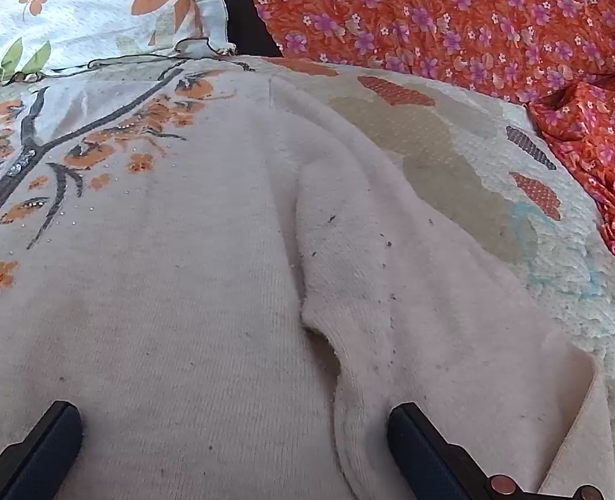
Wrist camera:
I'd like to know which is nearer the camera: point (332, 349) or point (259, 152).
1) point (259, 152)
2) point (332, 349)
2
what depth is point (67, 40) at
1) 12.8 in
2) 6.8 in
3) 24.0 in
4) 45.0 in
1
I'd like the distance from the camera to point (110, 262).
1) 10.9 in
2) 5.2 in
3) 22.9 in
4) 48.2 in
2
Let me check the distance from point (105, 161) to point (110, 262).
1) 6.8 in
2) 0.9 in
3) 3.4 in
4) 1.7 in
3
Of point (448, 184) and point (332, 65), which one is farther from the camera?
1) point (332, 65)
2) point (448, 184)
1
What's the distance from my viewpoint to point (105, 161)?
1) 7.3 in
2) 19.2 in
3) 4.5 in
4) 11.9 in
1
